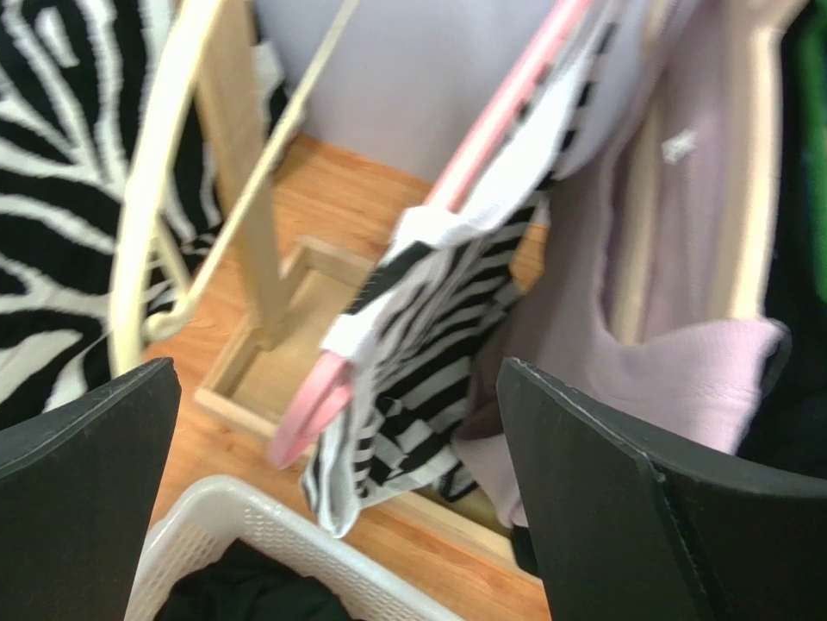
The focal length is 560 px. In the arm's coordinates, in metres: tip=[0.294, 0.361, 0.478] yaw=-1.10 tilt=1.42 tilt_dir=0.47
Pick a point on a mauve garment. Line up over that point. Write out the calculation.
Mauve garment: at (680, 380)
Going straight down, the gripper lands at: (339, 504)
Error right in the image ≈ 0.107 m
Error up in the image ≈ 0.008 m
Image right, in the arm's axes = (cos(yaw), sin(yaw)) = (cos(-1.10), sin(-1.10)) = (0.454, -0.891)
Image up, in the arm's axes = (-sin(yaw), cos(yaw)) = (0.891, 0.454)
Move = error right · image right + error up · image up = 0.107 · (0.454, -0.891) + 0.008 · (0.891, 0.454) = (0.056, -0.092) m
Goal = tip + move = (0.294, 0.361) + (0.056, -0.092) = (0.350, 0.269) m
Length of the move = √(0.056² + (-0.092)²) = 0.108 m
Lined up before moving (within 0.02 m)? 0.108 ≥ 0.02, so no
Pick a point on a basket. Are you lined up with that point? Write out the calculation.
Basket: at (226, 511)
Going straight down, the gripper lands at: (339, 504)
Error right in the image ≈ -0.103 m
Error up in the image ≈ 0.039 m
Image right, in the arm's axes = (cos(yaw), sin(yaw)) = (cos(-1.10), sin(-1.10)) = (0.454, -0.891)
Image up, in the arm's axes = (-sin(yaw), cos(yaw)) = (0.891, 0.454)
Move = error right · image right + error up · image up = -0.103 · (0.454, -0.891) + 0.039 · (0.891, 0.454) = (-0.012, 0.109) m
Goal = tip + move = (0.294, 0.361) + (-0.012, 0.109) = (0.282, 0.470) m
Length of the move = √((-0.012)² + 0.109²) = 0.110 m
Lined up (within 0.02 m)? 0.110 ≥ 0.02, so no
